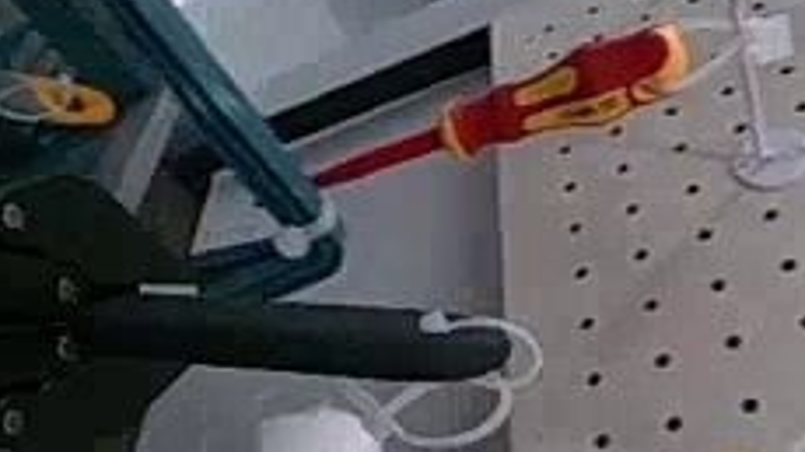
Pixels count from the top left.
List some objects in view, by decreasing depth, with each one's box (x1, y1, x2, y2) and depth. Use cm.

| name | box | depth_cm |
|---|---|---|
| red yellow screwdriver | [315, 25, 690, 189] | 28.9 |
| white zip tie | [273, 196, 340, 259] | 21.0 |

